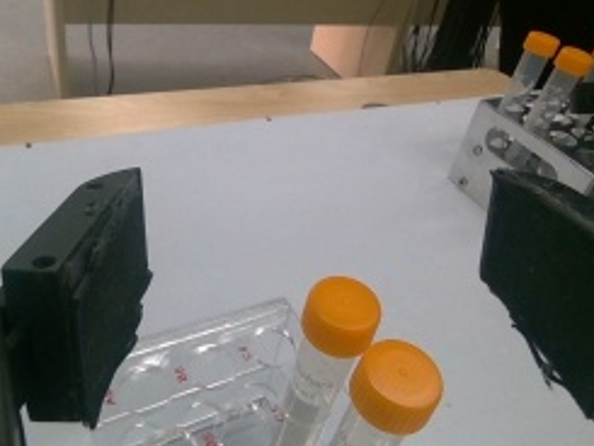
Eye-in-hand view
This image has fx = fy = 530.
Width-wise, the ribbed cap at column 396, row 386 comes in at 2.0 cm.
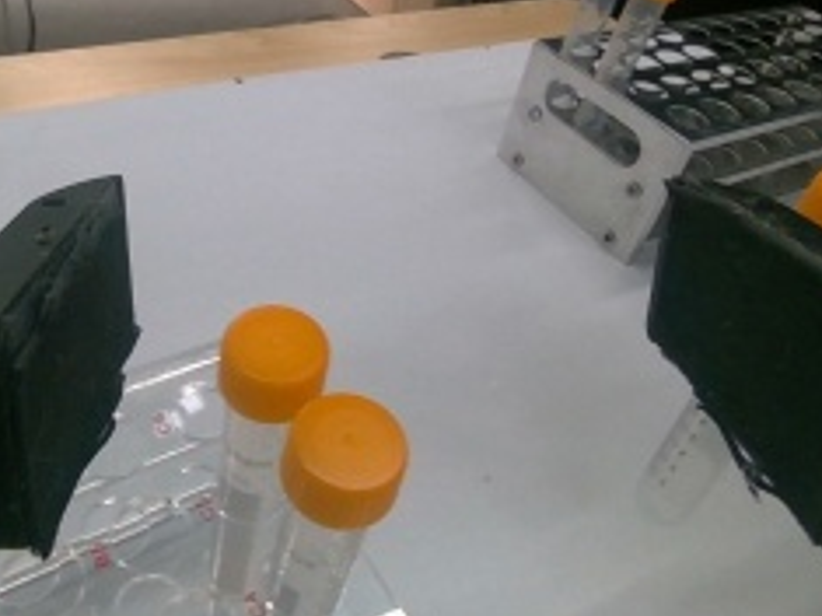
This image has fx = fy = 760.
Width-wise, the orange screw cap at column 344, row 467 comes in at 1.9 cm.
